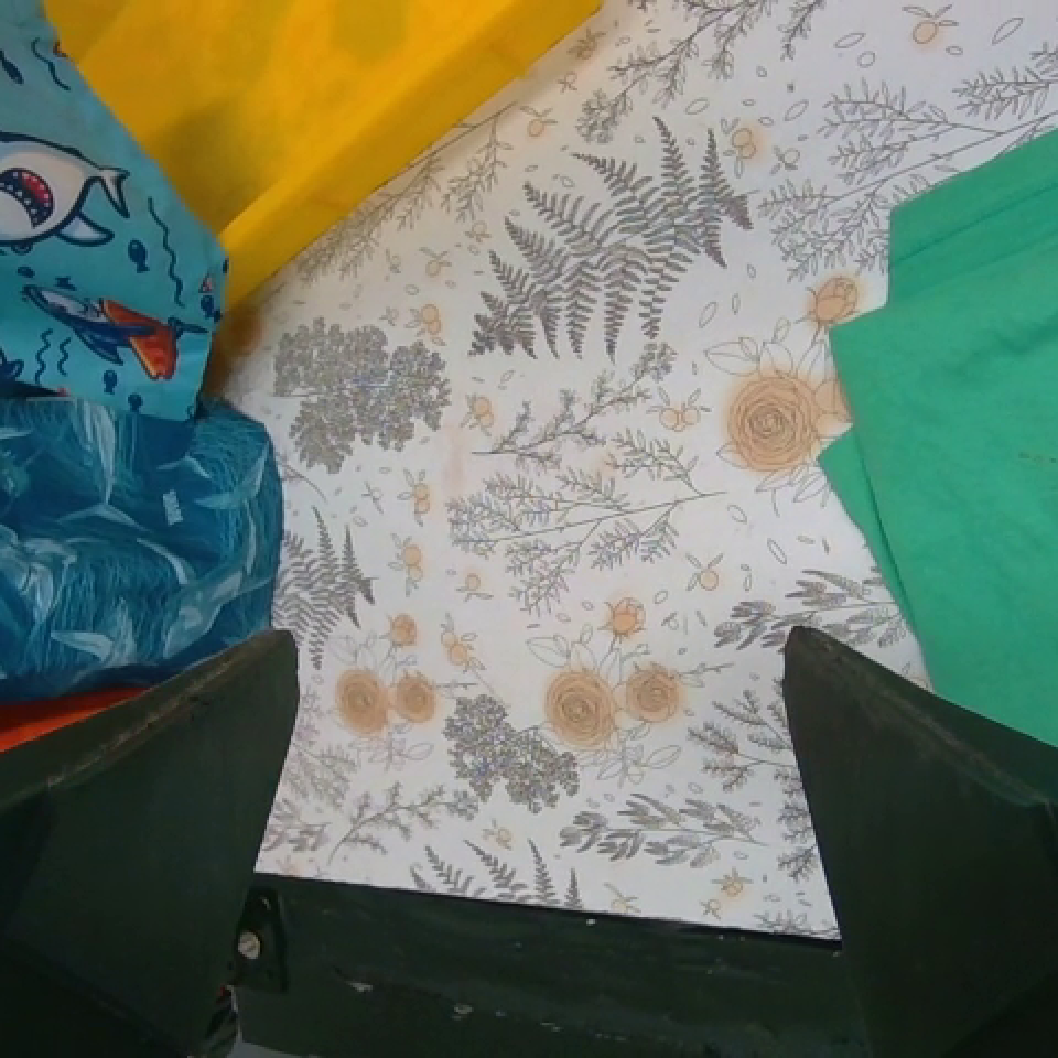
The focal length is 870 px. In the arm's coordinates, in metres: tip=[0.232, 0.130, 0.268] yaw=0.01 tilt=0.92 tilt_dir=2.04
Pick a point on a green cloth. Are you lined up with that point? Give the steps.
Green cloth: at (1039, 472)
Going straight down, the gripper lands at: (849, 542)
Offset right in the picture ≈ 0.071 m
Offset up in the picture ≈ 0.029 m
Picture right, in the arm's axes = (cos(yaw), sin(yaw)) = (cos(0.01), sin(0.01)) = (1.000, 0.010)
Picture up, in the arm's axes = (-sin(yaw), cos(yaw)) = (-0.010, 1.000)
Move = offset right · picture right + offset up · picture up = 0.071 · (1.000, 0.010) + 0.029 · (-0.010, 1.000) = (0.071, 0.030) m
New position = tip + move = (0.232, 0.130) + (0.071, 0.030) = (0.303, 0.160) m
Length of the move = √(0.071² + 0.030²) = 0.077 m
Lined up (within 0.02 m)? 0.077 ≥ 0.02, so no
